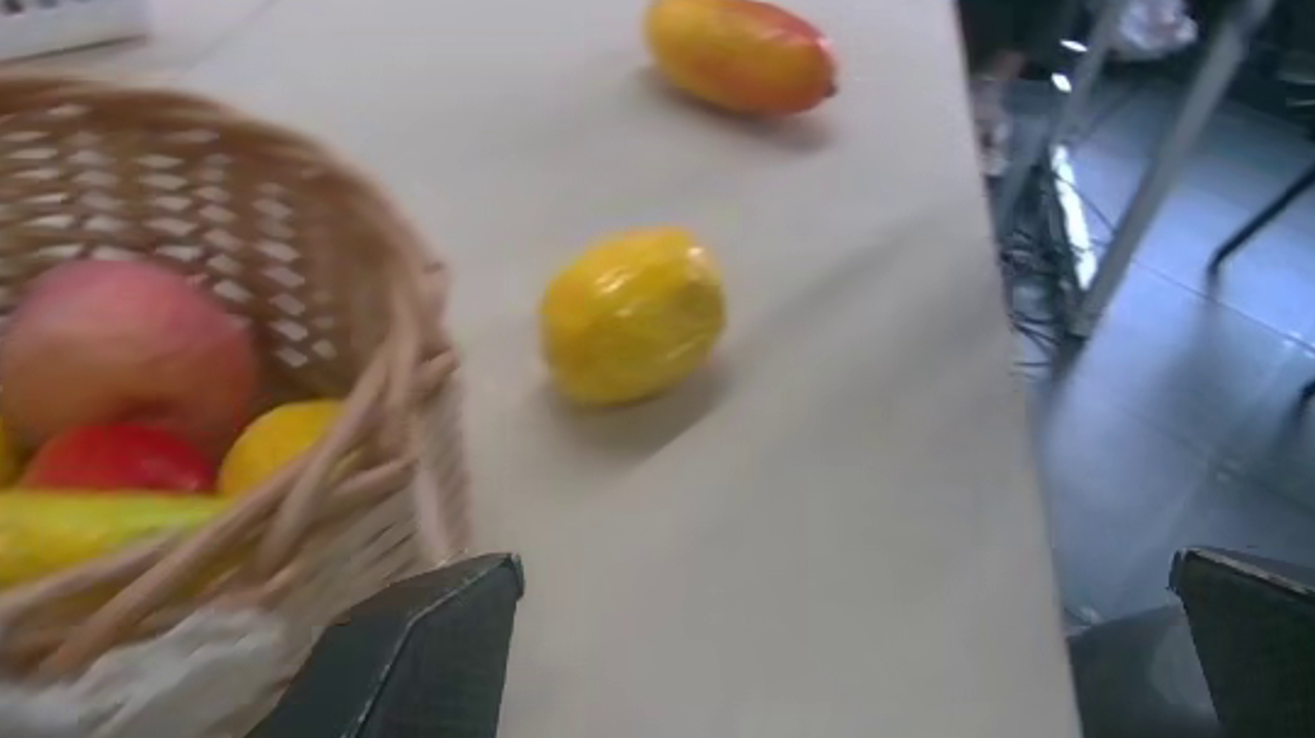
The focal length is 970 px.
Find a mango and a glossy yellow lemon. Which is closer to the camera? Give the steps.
Mango: at (736, 52), depth ≈ 47.2 cm
Glossy yellow lemon: at (634, 312), depth ≈ 31.6 cm
Compare the depths: 31.6 < 47.2
Closer to the camera: glossy yellow lemon
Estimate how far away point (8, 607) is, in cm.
11.3
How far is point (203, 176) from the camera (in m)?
0.238
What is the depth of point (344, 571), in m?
0.150
